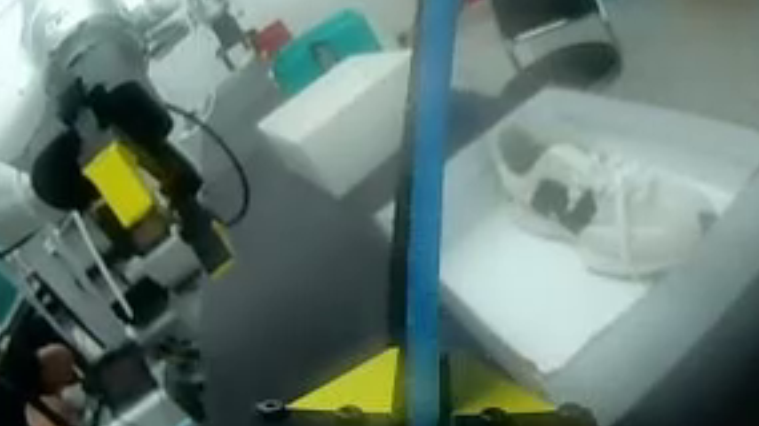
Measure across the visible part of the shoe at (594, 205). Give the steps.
Real size ≈ 10.1 cm
Edges: (579, 252), (611, 156)
Apparent size = √((611 - 579)² + (252 - 156)²) = 101 px
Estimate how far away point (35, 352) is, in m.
2.055
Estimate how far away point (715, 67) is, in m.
2.147
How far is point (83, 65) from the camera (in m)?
0.363
